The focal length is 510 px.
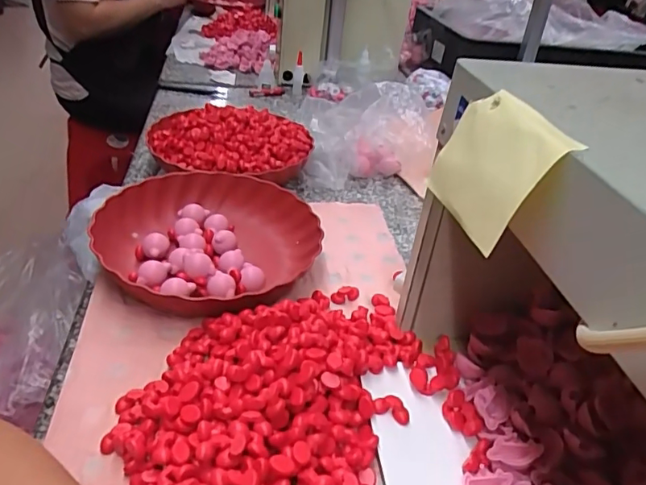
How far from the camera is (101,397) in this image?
42.7 cm

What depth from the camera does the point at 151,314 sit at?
1.677ft

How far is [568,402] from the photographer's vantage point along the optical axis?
0.40 meters

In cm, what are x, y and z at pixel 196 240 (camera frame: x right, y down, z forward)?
(-14.5, -0.2, 58.9)

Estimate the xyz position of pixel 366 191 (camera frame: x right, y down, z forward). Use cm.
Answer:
(6.6, -7.8, 78.2)

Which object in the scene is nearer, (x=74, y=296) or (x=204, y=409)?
(x=204, y=409)

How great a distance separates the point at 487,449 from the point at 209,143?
1.779 feet

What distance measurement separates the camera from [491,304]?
46.5cm

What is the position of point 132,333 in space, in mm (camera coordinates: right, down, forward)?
(-185, 88, 495)

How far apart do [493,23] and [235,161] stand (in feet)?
2.59

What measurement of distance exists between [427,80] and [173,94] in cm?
53.8

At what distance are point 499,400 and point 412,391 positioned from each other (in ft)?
0.24

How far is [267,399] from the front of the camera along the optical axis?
38.6cm

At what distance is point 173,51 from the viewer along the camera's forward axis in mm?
1336

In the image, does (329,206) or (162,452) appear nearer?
(162,452)

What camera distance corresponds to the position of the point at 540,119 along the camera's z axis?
27.3cm

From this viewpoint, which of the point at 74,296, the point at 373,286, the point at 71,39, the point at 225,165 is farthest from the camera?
the point at 71,39

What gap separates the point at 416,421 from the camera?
424mm

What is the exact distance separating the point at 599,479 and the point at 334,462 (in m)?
0.19

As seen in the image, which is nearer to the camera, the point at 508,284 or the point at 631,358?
the point at 631,358

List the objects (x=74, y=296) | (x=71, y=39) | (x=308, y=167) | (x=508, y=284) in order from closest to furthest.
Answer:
(x=508, y=284), (x=308, y=167), (x=74, y=296), (x=71, y=39)

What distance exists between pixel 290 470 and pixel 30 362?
2.990ft

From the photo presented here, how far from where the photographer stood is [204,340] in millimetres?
468
